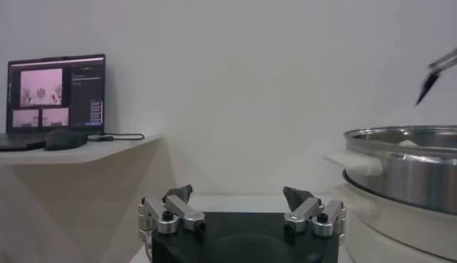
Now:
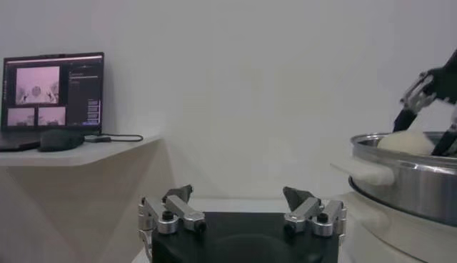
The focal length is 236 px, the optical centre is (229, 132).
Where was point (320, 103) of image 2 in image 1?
[317, 100]
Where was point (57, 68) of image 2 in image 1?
[60, 70]
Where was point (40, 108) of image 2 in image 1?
[44, 110]
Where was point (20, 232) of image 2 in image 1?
[26, 231]
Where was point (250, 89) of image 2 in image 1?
[249, 88]
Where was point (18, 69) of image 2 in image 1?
[22, 72]
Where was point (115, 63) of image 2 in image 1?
[116, 65]
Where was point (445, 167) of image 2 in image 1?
[431, 157]
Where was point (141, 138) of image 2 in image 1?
[142, 136]
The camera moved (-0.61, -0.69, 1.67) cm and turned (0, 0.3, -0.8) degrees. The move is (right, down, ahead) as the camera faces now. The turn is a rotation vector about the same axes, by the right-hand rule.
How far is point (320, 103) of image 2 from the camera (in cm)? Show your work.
Same point in image 1: (317, 100)
Lens distortion: small
With the camera's turn undone = (317, 100) rotated by (0, -0.3, 0.8) degrees = (316, 101)
Shift in x = 316 - 320 = -4 px, too small to triangulate
Depth by eye ≈ 66.8 cm
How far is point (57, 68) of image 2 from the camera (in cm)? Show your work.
Same point in image 1: (60, 70)
Lens distortion: small
With the camera's turn undone = (60, 70) rotated by (0, -0.3, 0.8) degrees = (59, 67)
Shift in x = 59 - 57 = 2 px, too small to triangulate
Depth by eye ≈ 73.7 cm
